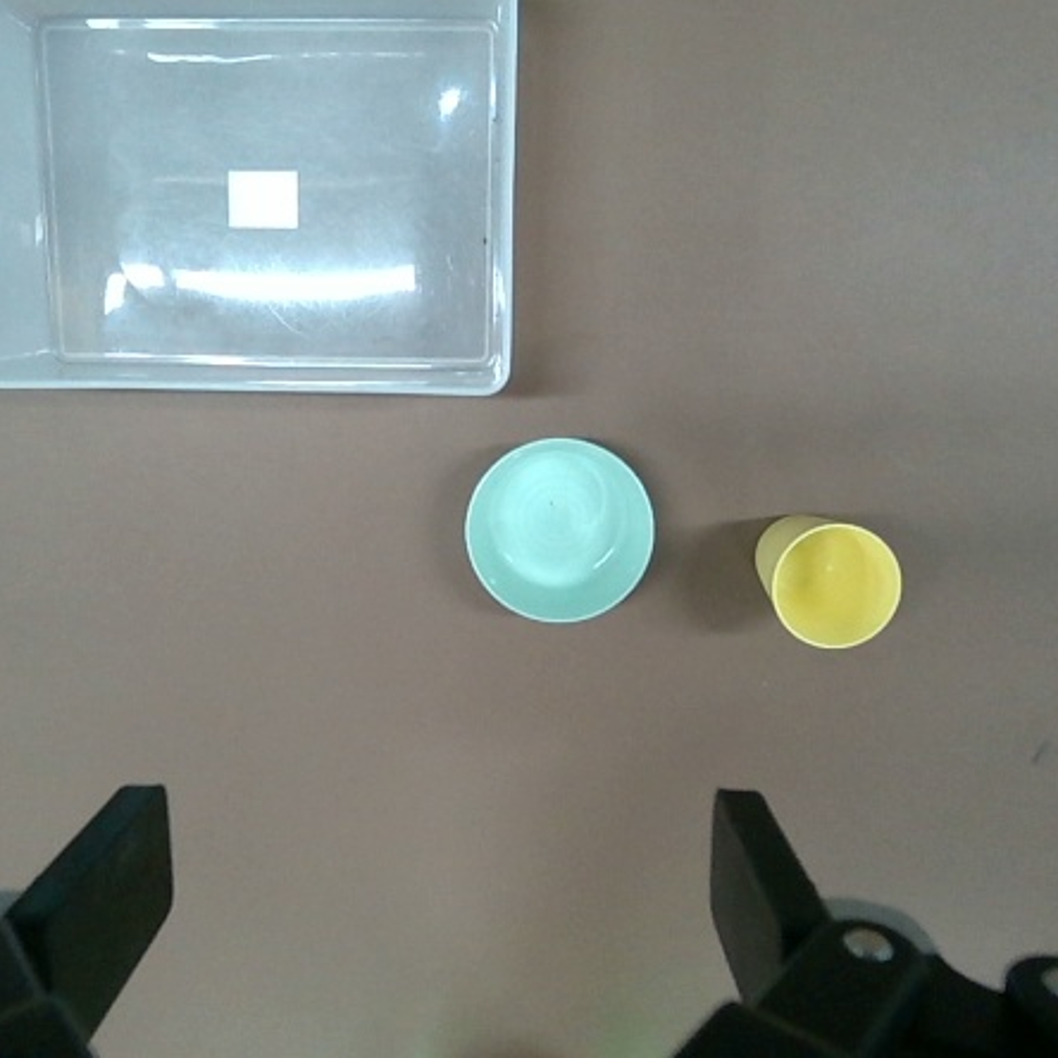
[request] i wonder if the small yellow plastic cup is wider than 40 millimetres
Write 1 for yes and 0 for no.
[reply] 1
